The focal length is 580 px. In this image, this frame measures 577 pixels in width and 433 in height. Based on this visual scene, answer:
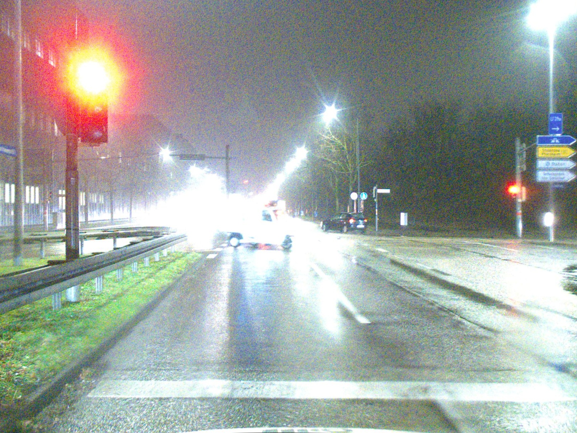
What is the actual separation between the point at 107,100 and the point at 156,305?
315 cm

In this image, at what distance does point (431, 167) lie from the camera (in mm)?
65146

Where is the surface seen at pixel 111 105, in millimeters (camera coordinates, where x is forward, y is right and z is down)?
(8585, -2627, -1570)

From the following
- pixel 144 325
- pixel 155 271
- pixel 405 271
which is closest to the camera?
pixel 144 325

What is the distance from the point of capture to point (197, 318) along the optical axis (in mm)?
8481

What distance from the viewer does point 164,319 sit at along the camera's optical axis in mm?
8342

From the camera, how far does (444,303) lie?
10.2 metres

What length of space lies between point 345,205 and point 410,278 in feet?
130

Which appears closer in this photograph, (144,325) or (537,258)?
(144,325)

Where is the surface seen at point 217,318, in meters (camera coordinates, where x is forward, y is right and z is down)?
(8.54, -1.04, 1.42)

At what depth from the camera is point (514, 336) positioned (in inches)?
296

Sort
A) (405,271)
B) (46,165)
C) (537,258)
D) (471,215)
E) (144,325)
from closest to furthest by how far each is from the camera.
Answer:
(144,325) → (405,271) → (537,258) → (46,165) → (471,215)

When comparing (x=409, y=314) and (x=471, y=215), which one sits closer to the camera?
(x=409, y=314)

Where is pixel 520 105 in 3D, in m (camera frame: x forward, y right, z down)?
(26.34, 10.41, -4.74)

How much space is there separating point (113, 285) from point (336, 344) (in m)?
4.71

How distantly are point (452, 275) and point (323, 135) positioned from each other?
144ft

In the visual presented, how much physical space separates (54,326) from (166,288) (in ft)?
14.0

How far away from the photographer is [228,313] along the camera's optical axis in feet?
29.7

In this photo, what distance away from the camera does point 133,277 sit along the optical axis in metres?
11.2

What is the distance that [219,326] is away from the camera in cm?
798

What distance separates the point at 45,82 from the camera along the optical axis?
64203mm

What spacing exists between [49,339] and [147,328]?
77.1 inches

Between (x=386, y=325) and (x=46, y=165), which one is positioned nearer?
(x=386, y=325)
